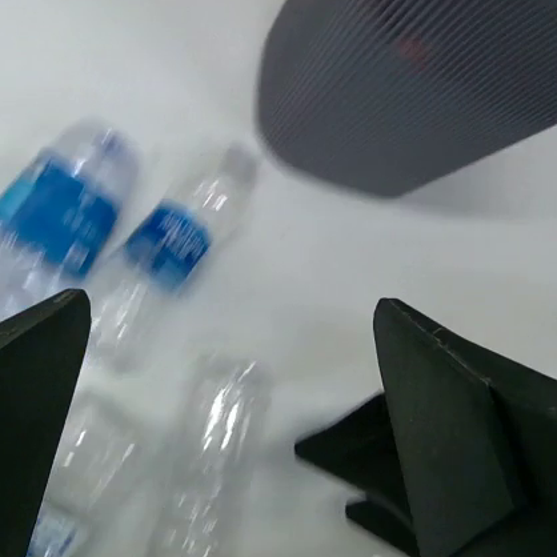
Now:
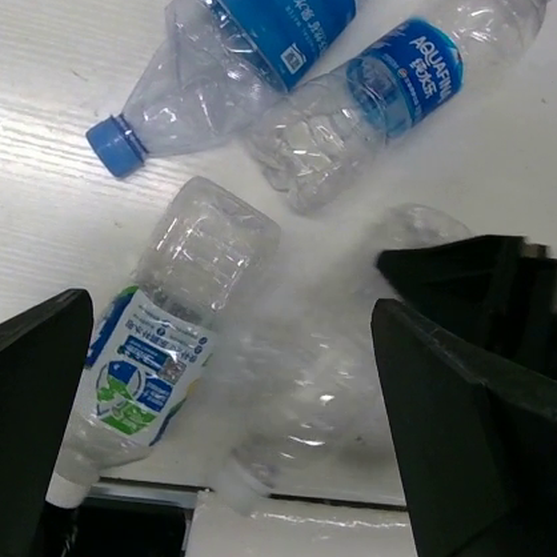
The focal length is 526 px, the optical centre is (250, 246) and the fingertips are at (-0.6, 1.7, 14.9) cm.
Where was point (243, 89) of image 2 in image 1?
[42, 285]
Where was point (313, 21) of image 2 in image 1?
[86, 222]
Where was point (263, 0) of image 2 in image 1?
[40, 218]
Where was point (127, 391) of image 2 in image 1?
out of view
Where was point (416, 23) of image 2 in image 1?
[166, 205]
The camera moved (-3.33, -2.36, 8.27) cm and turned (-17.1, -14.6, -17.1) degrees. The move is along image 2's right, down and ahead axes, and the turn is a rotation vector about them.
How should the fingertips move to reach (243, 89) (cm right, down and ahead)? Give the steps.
Same point in image 1: (42, 285)
Lens distortion: small
Corrected for the turn = (42, 285) rotated by (17.1, 14.6, 17.1) degrees = (201, 88)
Shift in x = 201 - 243 = -42 px
Pixels from centre = 201 - 250 = -49 px
Depth = (focal length * move right - pixels from centre * move ahead) / shift = (526 * (-3.33) - (-49) * 8.27) / (-42) = (-1751.58 - (-405.23)) / (-42) = -1346.35 / (-42) = 32.1 cm
Right of the camera = (x - centre x) * depth / focal length = (243 - 250) * 32.1 / 526 = -0.4 cm
Down from the camera = (y - centre y) * depth / focal length = (89 - 246) * 32.1 / 526 = -9.6 cm
Offset = (right, down, depth) - fingertips = (-0.4, -9.6, 32.1) - (-0.6, 1.7, 14.9) = (0.2, -11.3, 17.2) cm
Between the fingers? no
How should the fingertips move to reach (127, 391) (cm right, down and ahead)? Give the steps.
Same point in image 1: out of view, so can't triangulate
Depth by eye ~ 27.1 cm
Right of the camera = (x - centre x) * depth / focal length = (127 - 250) * 27.1 / 526 = -6.3 cm
Down from the camera = (y - centre y) * depth / focal length = (391 - 246) * 27.1 / 526 = 7.5 cm
Offset = (right, down, depth) - fingertips = (-6.3, 7.5, 27.1) - (-0.6, 1.7, 14.9) = (-5.7, 5.8, 12.2) cm
Between the fingers? no
